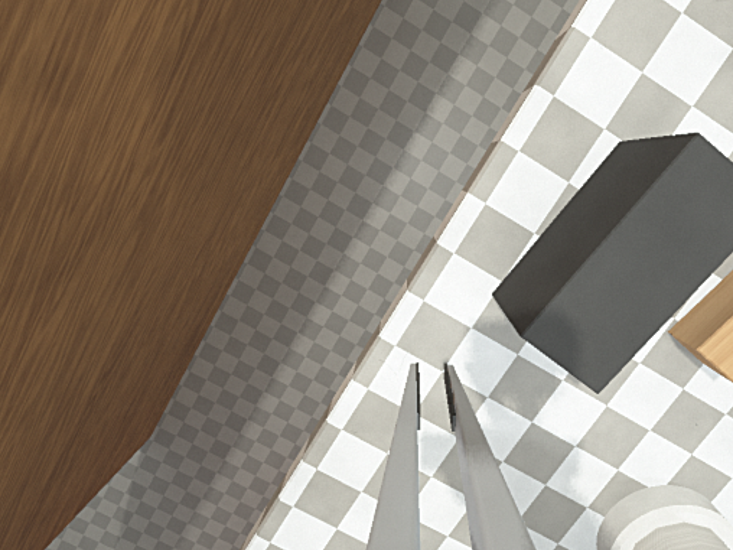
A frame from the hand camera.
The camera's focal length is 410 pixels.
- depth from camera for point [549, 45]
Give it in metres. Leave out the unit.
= 0.973
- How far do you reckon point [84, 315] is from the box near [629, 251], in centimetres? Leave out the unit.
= 62.6
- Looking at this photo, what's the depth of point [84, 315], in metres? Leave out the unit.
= 0.568
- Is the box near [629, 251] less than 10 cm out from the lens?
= No.
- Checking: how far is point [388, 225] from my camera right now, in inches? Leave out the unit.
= 44.7
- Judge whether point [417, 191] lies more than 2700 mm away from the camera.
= No.
